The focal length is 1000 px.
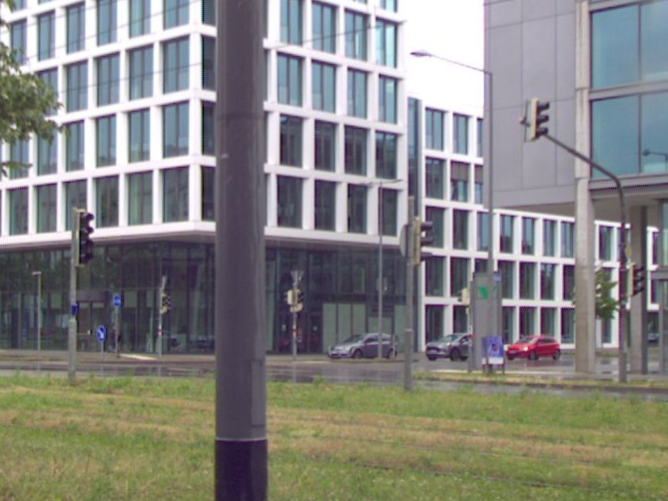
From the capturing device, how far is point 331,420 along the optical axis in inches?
596

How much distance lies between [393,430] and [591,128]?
100 feet

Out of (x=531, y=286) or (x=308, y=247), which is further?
(x=531, y=286)

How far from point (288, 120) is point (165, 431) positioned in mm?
45501

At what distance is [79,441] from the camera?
11.7 m

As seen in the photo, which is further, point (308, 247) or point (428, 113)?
point (428, 113)

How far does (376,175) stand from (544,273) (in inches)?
917

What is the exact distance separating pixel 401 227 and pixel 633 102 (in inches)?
961

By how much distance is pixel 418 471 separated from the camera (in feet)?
30.9

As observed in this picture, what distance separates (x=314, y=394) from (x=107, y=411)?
454cm

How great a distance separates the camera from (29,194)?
59.3 m

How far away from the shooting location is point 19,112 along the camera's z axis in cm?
847

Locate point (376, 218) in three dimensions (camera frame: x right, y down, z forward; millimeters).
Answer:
(2448, -1860, 61406)

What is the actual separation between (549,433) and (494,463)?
3862mm

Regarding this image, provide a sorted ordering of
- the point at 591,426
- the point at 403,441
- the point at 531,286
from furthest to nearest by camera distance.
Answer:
the point at 531,286 → the point at 591,426 → the point at 403,441

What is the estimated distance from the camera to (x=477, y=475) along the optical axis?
31.1ft

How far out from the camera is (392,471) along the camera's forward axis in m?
9.75

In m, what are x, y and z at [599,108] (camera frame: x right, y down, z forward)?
(10.33, -5.42, 41.12)

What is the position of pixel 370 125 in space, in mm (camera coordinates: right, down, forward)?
(2071, -7362, 61688)

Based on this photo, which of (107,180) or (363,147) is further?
(363,147)

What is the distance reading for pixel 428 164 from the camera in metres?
72.0

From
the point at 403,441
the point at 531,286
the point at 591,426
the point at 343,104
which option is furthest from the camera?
the point at 531,286

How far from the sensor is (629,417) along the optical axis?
15.8 meters
